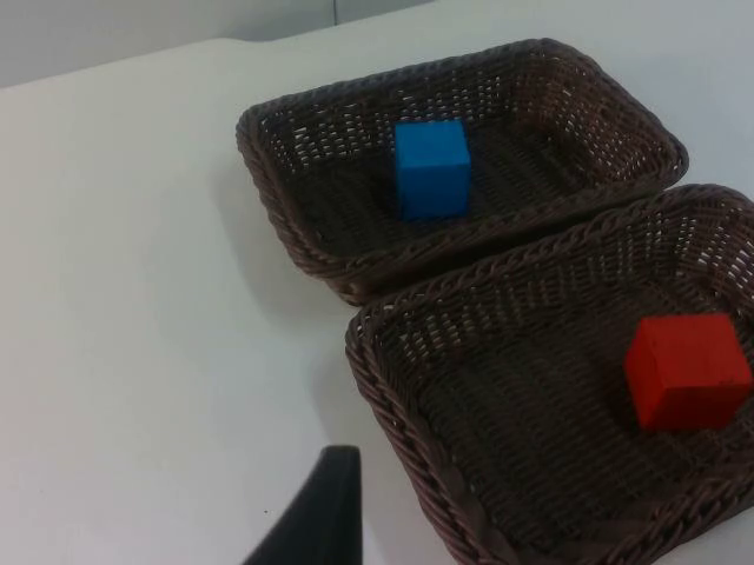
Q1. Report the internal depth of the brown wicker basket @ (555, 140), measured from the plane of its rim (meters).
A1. 0.055

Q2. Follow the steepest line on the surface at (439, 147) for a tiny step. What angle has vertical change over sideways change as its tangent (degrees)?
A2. 1

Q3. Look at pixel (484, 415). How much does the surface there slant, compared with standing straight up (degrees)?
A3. 89

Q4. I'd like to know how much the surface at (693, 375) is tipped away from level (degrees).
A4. 3

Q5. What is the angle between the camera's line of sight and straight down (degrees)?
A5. 42

